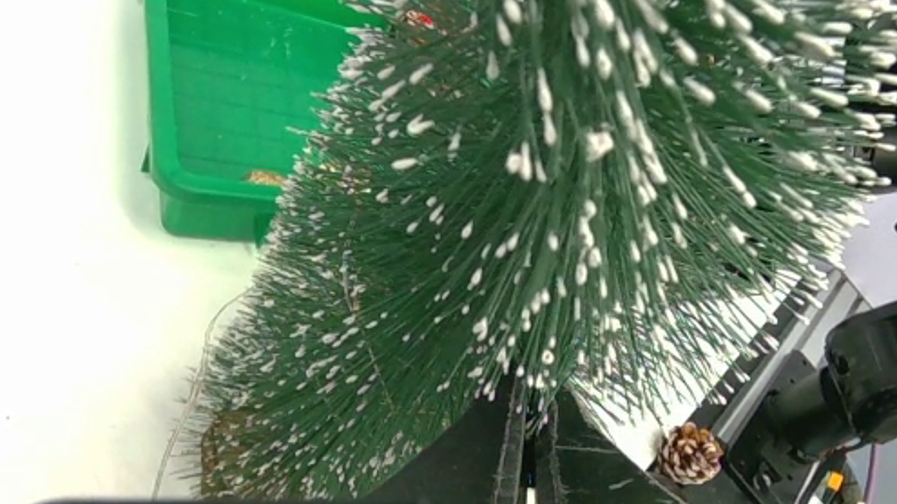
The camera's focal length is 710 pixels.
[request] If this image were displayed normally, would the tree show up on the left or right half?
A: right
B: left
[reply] A
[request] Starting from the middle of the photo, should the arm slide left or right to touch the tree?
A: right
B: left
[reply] A
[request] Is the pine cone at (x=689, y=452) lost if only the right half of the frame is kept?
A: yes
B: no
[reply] B
